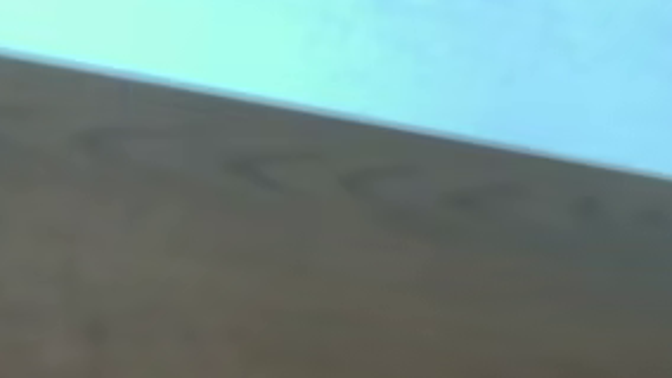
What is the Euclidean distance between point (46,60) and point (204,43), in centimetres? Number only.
12.6
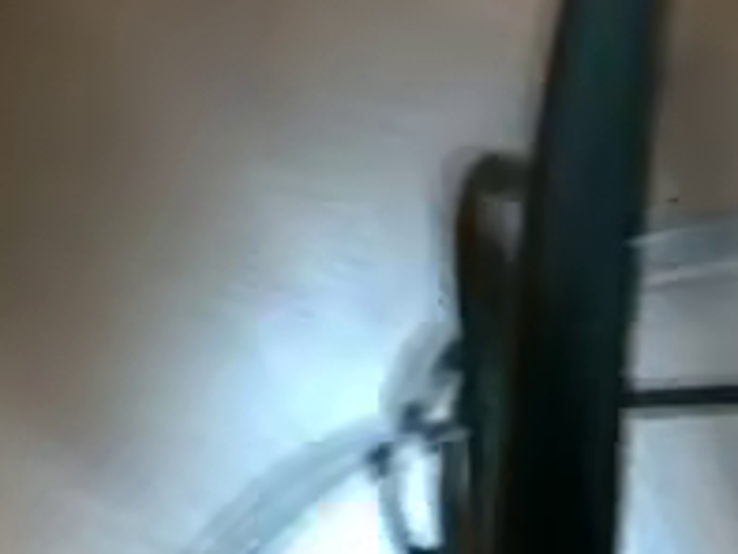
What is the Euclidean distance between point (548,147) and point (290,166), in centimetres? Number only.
5.6
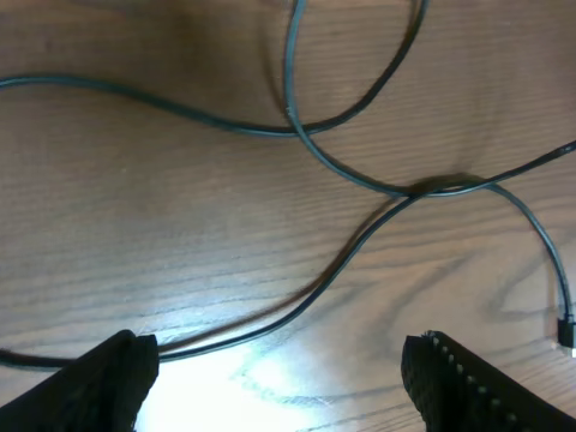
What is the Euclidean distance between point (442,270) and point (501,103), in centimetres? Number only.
13.1
